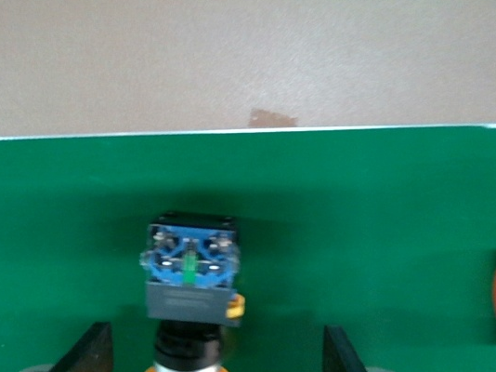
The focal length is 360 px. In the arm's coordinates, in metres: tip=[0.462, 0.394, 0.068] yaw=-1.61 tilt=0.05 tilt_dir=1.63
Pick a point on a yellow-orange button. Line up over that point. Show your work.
Yellow-orange button: at (189, 289)
Going straight down, the gripper lands at: (221, 334)
Error right in the picture ≈ -0.010 m
Error up in the picture ≈ 0.028 m
Picture right, in the arm's axes = (cos(yaw), sin(yaw)) = (cos(-1.61), sin(-1.61)) = (-0.039, -0.999)
Picture up, in the arm's axes = (-sin(yaw), cos(yaw)) = (0.999, -0.039)
Move = error right × picture right + error up × picture up = -0.010 × (-0.039, -0.999) + 0.028 × (0.999, -0.039) = (0.028, 0.009) m
New position = tip + move = (0.462, 0.394) + (0.028, 0.009) = (0.490, 0.403) m
Distance to move = √(0.028² + 0.009²) = 0.029 m
Lined up before the move (within 0.02 m)? 0.029 ≥ 0.02, so no
